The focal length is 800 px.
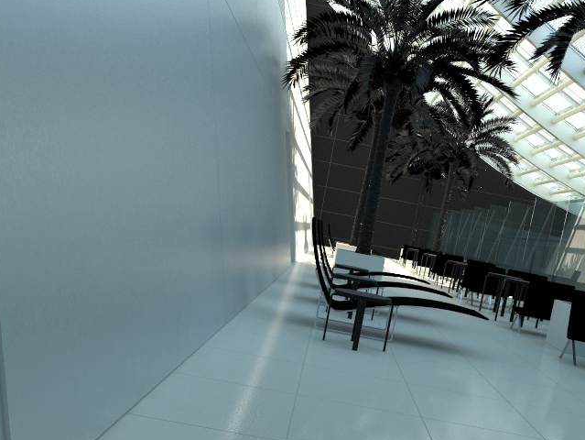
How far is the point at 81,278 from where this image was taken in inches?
134

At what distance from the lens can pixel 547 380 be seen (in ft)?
24.9

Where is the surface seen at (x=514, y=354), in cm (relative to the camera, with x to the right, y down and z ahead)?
(264, 159, 927)

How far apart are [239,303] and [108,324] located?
195 inches

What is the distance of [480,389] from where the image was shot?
6431 mm

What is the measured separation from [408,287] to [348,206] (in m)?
30.6

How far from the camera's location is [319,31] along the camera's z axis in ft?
50.9

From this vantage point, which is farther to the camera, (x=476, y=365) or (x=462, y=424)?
(x=476, y=365)

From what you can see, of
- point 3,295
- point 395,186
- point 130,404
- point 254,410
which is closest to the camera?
point 3,295

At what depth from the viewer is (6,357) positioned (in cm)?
259

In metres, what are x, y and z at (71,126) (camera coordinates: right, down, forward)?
(-0.90, -0.38, 3.43)

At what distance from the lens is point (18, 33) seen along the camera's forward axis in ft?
9.63

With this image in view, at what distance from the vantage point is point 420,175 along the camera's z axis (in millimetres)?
38242

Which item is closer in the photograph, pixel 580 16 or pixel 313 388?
pixel 313 388

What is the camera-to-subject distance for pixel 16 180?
2.80 meters

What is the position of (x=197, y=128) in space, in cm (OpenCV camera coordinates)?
(-75, -71, 656)

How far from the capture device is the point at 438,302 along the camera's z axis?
8957mm

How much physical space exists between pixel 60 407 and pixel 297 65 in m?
14.0

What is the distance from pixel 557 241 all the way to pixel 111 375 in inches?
626

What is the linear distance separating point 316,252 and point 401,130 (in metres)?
33.4

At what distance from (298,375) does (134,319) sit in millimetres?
1814

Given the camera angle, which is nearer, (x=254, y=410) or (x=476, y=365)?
(x=254, y=410)

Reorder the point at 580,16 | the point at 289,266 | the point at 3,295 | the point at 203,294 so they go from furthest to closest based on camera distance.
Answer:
the point at 289,266 → the point at 580,16 → the point at 203,294 → the point at 3,295
